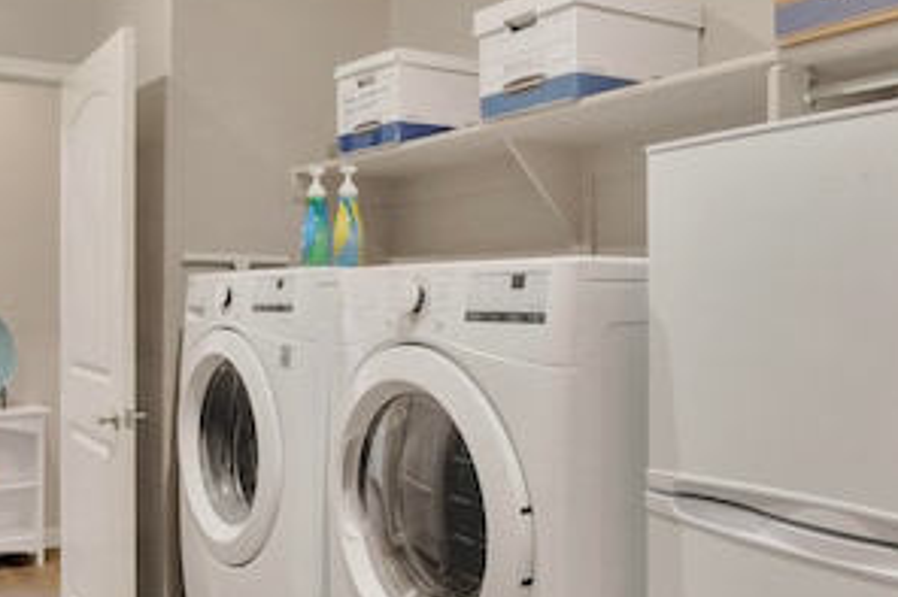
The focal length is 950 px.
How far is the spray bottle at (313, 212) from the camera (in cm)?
260.4
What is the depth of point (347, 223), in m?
2.523
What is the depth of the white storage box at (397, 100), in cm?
253.7
